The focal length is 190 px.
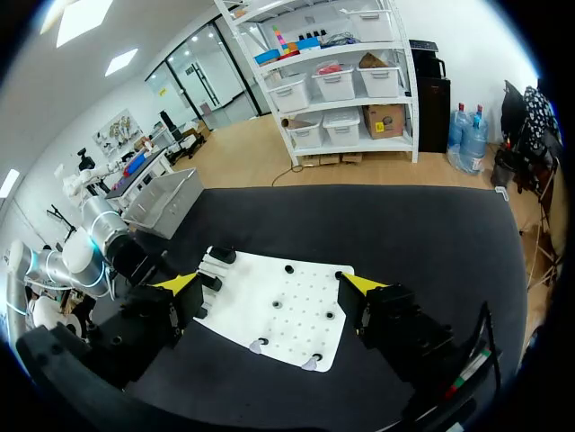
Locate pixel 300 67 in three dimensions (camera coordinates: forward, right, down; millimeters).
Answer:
(1424, 228, -1346)

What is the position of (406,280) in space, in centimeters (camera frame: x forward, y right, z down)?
(20.9, 18.3, 9.9)

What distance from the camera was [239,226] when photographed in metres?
0.419

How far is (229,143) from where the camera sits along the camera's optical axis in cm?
299.1

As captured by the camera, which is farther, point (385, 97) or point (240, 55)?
point (240, 55)

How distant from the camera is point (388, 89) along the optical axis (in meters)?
0.930

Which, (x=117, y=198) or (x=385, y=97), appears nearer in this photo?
(x=385, y=97)

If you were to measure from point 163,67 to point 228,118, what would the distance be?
2.199m

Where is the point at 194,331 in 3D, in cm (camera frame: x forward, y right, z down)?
(27.4, -15.1, 22.3)

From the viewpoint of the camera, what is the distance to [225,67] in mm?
2814

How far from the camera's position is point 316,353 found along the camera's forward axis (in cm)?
19.1

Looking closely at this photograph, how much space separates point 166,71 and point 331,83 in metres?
4.219

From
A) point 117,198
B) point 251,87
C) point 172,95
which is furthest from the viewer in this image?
point 172,95

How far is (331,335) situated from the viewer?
20.1 cm

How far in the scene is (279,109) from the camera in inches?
54.01

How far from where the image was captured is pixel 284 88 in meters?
1.179

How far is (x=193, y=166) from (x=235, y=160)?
103.0cm

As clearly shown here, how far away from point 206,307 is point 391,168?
1.583 m

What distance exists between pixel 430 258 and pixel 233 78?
3.993 metres

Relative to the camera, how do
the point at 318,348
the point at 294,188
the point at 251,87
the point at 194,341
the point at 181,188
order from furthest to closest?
the point at 251,87, the point at 181,188, the point at 294,188, the point at 194,341, the point at 318,348

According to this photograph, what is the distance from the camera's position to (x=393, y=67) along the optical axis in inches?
30.57

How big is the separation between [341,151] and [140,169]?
1.908 metres
